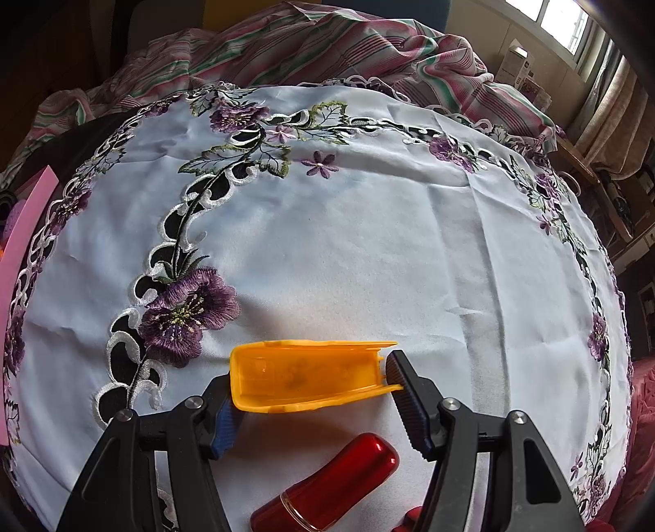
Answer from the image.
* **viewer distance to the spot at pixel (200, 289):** 0.13 m
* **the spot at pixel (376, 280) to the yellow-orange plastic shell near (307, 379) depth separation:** 0.05 m
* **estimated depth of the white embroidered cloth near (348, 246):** 0.15 m
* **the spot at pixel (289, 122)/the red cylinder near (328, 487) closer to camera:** The red cylinder near (328, 487)
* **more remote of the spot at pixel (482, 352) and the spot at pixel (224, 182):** The spot at pixel (224, 182)
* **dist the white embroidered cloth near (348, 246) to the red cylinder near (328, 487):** 0.13 m
